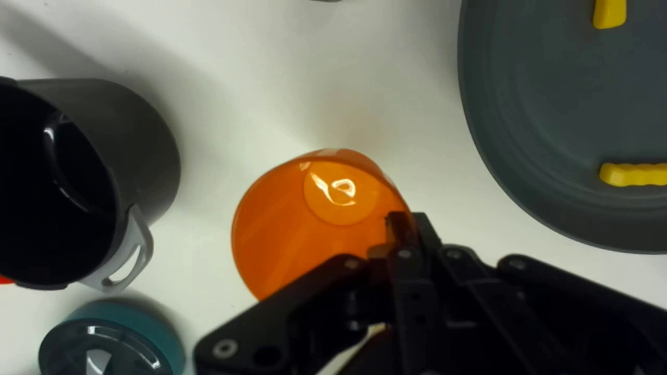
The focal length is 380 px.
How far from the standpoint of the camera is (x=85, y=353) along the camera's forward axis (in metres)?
0.305

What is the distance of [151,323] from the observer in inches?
12.40

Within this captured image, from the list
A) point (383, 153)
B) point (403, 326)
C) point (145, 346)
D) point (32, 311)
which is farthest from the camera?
point (32, 311)

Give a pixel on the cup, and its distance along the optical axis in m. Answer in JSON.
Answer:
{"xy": [292, 229], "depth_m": 0.205}

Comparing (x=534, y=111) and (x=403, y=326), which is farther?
(x=534, y=111)

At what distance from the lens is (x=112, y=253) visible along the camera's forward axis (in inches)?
8.39

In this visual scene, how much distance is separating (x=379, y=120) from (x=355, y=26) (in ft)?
0.201

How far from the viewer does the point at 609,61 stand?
0.754ft

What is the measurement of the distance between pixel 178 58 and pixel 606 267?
1.130ft

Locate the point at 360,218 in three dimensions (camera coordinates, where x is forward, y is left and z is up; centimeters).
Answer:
(21.5, -1.4, -1.7)

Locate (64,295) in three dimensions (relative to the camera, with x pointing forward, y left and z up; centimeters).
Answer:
(32.0, 22.7, -8.9)

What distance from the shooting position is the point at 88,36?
24.4 cm

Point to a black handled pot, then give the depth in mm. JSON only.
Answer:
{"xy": [141, 151], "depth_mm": 220}

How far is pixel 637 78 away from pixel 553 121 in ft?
0.181

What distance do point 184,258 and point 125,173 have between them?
120 mm

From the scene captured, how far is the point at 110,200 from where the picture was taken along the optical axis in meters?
0.282

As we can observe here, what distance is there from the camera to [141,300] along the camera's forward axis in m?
0.319

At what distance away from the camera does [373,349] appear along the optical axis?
89 mm

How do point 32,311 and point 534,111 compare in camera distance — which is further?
point 32,311
